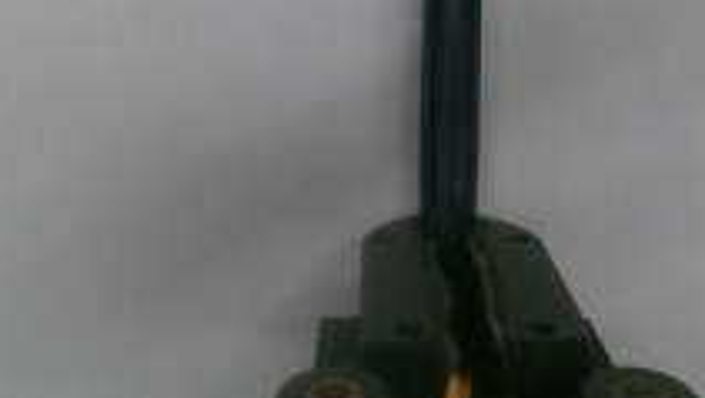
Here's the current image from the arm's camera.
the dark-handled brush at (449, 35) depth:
9.6 centimetres.
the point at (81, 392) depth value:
10.7 centimetres.
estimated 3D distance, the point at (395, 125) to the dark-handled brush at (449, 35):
1.5 centimetres.
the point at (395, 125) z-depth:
10.4 centimetres.
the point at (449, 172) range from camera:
9.4 centimetres.
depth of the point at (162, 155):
10.2 centimetres.
